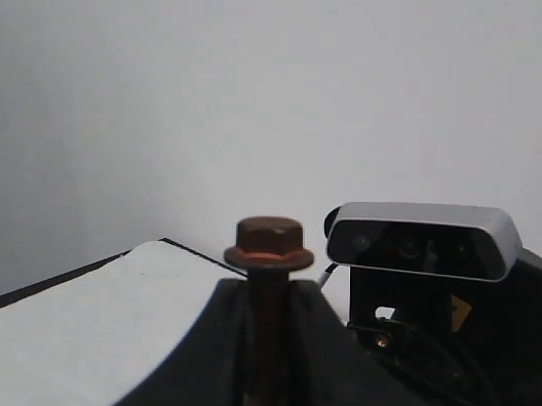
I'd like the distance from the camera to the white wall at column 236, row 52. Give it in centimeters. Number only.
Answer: 76.7
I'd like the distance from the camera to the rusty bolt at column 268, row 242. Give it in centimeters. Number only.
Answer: 11.1
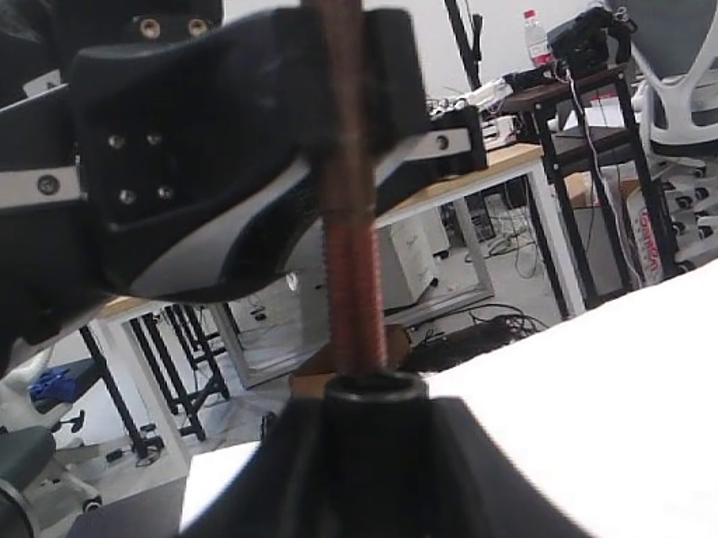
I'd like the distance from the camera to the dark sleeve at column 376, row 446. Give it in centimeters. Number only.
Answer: 10.5
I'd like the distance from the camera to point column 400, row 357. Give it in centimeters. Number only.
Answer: 217.4
